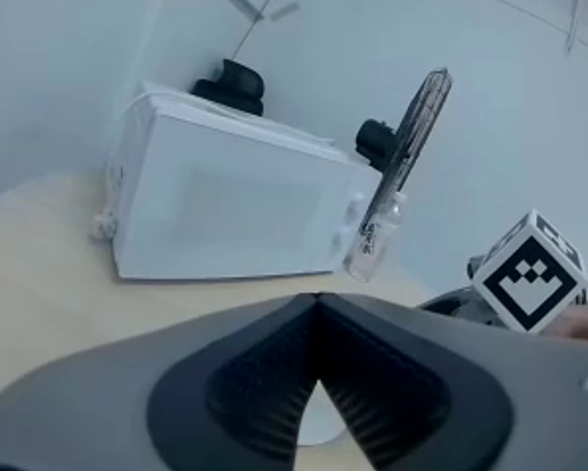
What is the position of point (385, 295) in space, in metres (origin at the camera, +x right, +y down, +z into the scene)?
(0.209, 0.146, 0.699)

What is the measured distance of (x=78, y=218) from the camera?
48.9cm

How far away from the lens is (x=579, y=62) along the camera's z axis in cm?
114.0

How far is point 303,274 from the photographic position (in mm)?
652

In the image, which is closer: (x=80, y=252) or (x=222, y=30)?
(x=80, y=252)

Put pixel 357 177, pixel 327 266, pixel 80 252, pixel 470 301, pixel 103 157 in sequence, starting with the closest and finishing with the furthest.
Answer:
pixel 470 301
pixel 80 252
pixel 357 177
pixel 327 266
pixel 103 157

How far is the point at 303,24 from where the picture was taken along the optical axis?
4.732 ft

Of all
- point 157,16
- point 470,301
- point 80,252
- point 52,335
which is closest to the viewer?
point 470,301

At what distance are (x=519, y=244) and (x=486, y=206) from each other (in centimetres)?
167.7

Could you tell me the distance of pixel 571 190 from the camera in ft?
4.638

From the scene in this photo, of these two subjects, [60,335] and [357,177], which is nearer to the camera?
[60,335]

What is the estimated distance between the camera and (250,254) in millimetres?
518

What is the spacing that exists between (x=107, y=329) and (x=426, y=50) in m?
1.790

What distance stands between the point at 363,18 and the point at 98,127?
4.882ft

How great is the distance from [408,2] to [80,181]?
177.9 cm

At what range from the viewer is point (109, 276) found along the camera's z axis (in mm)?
422

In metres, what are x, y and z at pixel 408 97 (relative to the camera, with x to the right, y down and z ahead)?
(0.643, -0.738, 1.458)

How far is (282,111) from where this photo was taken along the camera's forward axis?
5.362 ft

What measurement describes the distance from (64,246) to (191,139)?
0.280 meters

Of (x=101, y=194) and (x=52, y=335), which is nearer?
(x=52, y=335)

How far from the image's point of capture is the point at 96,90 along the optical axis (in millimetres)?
942

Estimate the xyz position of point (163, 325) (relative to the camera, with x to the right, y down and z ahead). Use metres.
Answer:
(-0.172, 0.126, 0.396)

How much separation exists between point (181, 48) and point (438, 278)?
1898 mm
